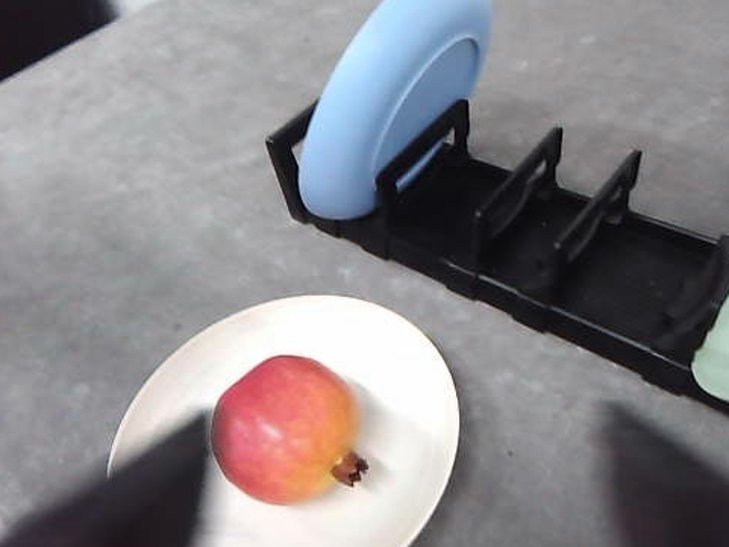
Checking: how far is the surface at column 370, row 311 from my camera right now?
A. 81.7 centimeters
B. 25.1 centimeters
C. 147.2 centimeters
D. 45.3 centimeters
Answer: D. 45.3 centimeters
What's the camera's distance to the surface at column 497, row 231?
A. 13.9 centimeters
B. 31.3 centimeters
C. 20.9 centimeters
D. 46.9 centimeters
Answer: D. 46.9 centimeters
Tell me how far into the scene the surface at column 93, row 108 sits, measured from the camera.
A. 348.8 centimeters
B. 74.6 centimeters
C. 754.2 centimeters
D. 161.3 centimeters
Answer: B. 74.6 centimeters
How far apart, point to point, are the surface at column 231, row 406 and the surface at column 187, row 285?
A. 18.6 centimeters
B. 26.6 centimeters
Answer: A. 18.6 centimeters
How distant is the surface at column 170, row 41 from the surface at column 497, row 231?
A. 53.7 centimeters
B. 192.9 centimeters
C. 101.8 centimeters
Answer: A. 53.7 centimeters
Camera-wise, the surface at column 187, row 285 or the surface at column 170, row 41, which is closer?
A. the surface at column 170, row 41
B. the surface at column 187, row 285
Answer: B. the surface at column 187, row 285
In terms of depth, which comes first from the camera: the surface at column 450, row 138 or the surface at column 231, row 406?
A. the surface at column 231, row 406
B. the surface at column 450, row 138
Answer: A. the surface at column 231, row 406
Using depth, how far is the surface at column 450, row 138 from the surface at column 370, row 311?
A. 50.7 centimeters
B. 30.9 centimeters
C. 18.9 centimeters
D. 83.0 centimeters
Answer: C. 18.9 centimeters
